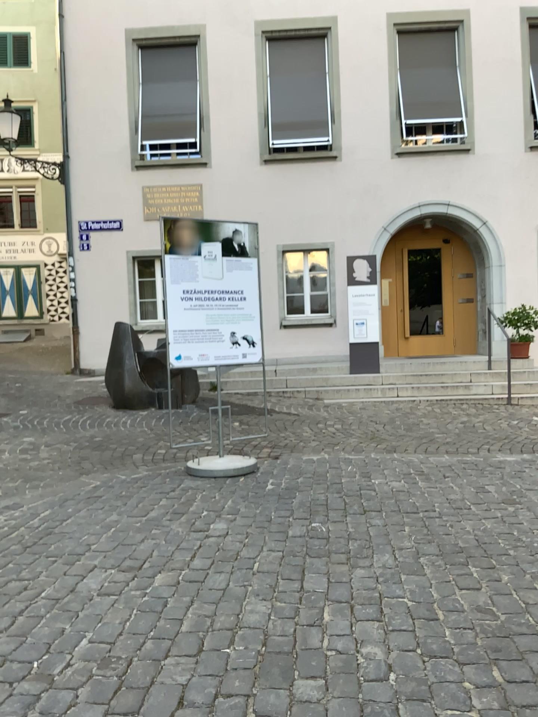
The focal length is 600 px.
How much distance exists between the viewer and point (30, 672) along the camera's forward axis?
214 cm

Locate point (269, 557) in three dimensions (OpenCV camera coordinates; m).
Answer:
(0.01, 1.06, 3.10)

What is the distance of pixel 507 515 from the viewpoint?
144 inches

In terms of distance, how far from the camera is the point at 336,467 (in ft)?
16.0

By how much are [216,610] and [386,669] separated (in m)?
0.77

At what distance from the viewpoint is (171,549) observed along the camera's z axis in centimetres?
322

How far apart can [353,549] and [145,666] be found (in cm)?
136

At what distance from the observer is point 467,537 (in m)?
3.32

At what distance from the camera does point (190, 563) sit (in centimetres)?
304

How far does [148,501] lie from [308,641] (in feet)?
6.68

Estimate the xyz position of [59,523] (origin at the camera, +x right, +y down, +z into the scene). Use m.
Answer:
(-1.26, 1.05, 3.64)

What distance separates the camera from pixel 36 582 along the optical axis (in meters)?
2.84

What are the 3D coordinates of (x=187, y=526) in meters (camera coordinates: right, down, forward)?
(-0.48, 1.05, 3.58)

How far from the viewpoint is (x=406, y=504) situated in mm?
3938

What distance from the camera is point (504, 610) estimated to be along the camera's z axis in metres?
2.51
